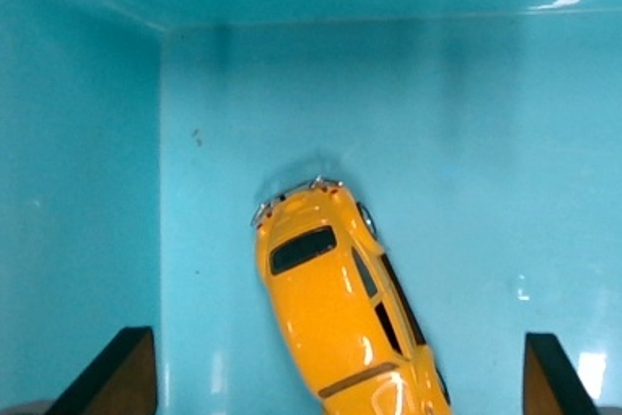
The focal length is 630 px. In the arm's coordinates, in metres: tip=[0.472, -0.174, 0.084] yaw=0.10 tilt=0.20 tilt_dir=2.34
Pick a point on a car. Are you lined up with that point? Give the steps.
Car: pixel (352, 325)
Going straight down, the gripper lands at: (376, 290)
Error right in the image ≈ -0.008 m
Error up in the image ≈ -0.011 m
Image right, in the arm's axes = (cos(yaw), sin(yaw)) = (cos(0.10), sin(0.10)) = (0.995, 0.100)
Image up, in the arm's axes = (-sin(yaw), cos(yaw)) = (-0.100, 0.995)
Move = error right × image right + error up × image up = -0.008 × (0.995, 0.100) + (-0.011) × (-0.100, 0.995) = (-0.007, -0.012) m
Target = tip + move = (0.472, -0.174) + (-0.007, -0.012) = (0.465, -0.186) m
Length of the move = √((-0.007)² + (-0.012)²) = 0.014 m
Lined up (within 0.02 m)? 0.014 < 0.02, so yes
